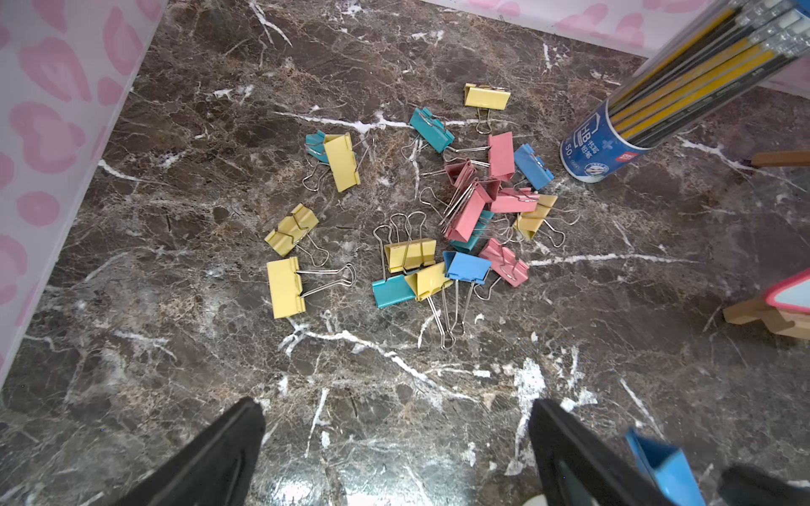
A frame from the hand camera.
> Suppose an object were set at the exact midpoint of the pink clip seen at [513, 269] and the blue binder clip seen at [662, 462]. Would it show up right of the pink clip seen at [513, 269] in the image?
yes
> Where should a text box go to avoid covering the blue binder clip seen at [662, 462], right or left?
left
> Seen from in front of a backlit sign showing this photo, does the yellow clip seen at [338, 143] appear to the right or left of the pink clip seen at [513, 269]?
left
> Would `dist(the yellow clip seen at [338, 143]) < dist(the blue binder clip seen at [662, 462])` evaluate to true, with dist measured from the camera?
no
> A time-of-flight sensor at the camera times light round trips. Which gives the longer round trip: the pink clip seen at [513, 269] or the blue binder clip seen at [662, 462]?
the pink clip
